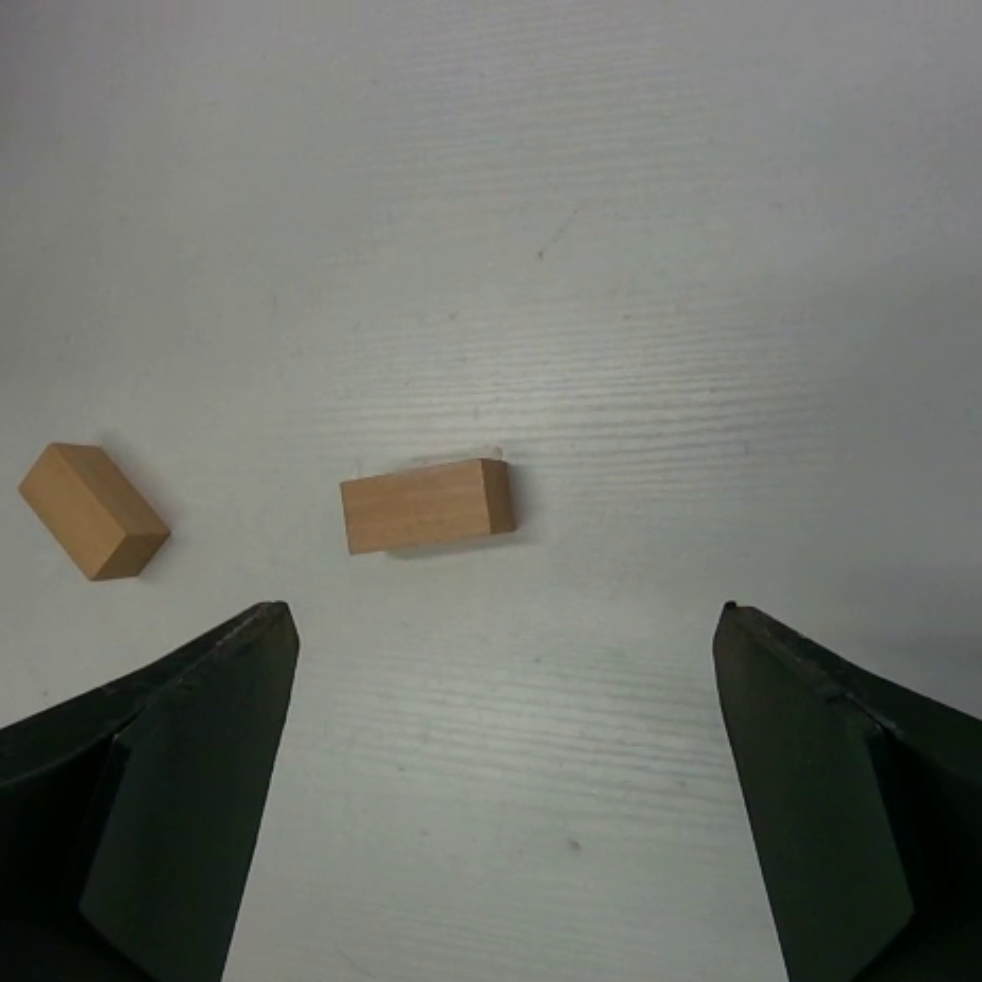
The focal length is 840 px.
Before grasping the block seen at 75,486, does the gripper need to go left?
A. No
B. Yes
B
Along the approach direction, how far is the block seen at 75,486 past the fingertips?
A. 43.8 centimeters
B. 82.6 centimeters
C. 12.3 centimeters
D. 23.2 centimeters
C
